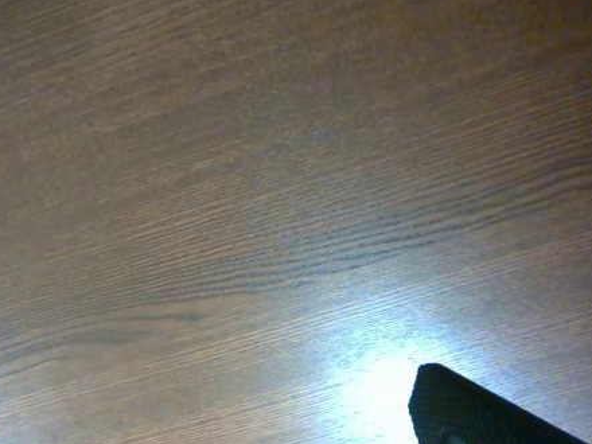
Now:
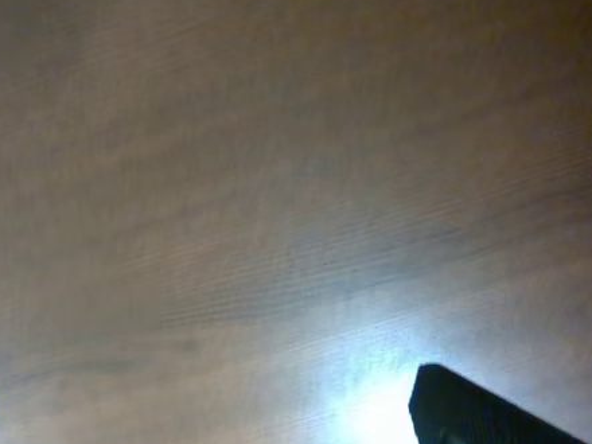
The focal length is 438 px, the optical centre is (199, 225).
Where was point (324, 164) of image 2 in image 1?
[331, 130]
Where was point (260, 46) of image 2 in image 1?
[266, 5]
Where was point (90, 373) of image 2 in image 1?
[92, 344]
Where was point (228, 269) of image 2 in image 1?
[231, 239]
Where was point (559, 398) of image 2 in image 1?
[565, 370]
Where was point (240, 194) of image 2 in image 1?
[244, 161]
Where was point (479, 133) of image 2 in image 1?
[492, 98]
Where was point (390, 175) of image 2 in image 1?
[399, 141]
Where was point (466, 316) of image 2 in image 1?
[474, 287]
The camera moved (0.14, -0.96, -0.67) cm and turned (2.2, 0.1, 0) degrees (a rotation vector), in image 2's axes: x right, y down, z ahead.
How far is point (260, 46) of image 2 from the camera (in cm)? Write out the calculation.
In image 1: (266, 5)
Lens distortion: small
Without the rotation = (266, 5) rotated by (-2.2, -0.1, 0) degrees = (264, 26)
Parallax in y = 26 − 46 = -20 px
Pixels from centre = 26 − 225 = -199 px
Depth = (focal length × move down − pixels from centre × move ahead) / parallax = (438 × (-0.96) − (-199) × (-0.67)) / (-20) = (-420.48 − 133.33) / (-20) = -553.81 / (-20) = 27.7 cm
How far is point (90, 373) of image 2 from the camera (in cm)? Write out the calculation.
In image 1: (92, 344)
Lens distortion: small
Without the rotation = (92, 344) rotated by (-2.2, -0.1, 0) degrees = (90, 362)
Parallax in y = 362 − 373 = -11 px
Pixels from centre = 362 − 225 = 137 px
Depth = (focal length × move down − pixels from centre × move ahead) / parallax = (438 × (-0.96) − 137 × (-0.67)) / (-11) = (-420.48 − (-91.79)) / (-11) = -328.69 / (-11) = 29.9 cm
